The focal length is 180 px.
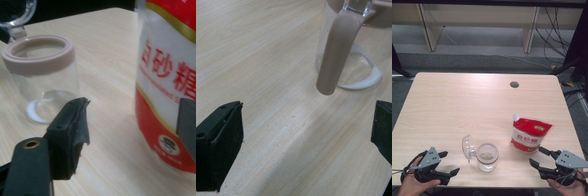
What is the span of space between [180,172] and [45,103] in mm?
173

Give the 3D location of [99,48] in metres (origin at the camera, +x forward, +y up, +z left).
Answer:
(0.429, 0.119, -0.004)

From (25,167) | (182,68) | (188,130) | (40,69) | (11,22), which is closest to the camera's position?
(25,167)

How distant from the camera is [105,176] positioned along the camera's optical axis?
0.18 m

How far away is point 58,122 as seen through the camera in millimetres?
76

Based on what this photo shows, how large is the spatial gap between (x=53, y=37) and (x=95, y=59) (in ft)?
0.52

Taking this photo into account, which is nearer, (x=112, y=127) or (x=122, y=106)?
(x=112, y=127)

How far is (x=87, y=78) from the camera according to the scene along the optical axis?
33.0 cm

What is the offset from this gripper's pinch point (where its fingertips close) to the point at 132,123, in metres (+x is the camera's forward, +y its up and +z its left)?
(0.123, -0.028, -0.025)

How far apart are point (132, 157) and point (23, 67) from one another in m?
0.15

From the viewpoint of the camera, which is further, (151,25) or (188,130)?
(151,25)

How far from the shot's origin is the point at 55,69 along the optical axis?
0.643 ft

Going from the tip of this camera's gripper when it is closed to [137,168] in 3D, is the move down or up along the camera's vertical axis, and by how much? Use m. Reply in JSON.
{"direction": "down", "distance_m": 0.068}

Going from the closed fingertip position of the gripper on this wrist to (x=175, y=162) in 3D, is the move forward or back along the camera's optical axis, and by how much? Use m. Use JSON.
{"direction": "forward", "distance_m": 0.055}

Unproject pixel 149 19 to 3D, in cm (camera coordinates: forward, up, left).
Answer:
(13.8, 6.3, -4.1)

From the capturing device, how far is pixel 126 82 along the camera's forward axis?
31.0cm

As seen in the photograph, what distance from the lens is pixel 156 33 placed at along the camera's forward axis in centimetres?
13.3

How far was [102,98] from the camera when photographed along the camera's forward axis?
0.919 feet

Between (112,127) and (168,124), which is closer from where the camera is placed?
(168,124)

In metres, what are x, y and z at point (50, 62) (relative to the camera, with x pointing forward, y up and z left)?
(0.189, 0.037, 0.049)

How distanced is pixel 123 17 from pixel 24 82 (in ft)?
1.74

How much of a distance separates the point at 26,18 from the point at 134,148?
207 mm

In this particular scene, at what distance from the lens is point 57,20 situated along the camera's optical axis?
2.060 feet

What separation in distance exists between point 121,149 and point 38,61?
13.1 centimetres

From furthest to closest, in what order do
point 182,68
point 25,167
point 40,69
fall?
point 40,69, point 182,68, point 25,167

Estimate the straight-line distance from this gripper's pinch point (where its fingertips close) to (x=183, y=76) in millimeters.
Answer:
48

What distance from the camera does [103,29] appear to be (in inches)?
21.26
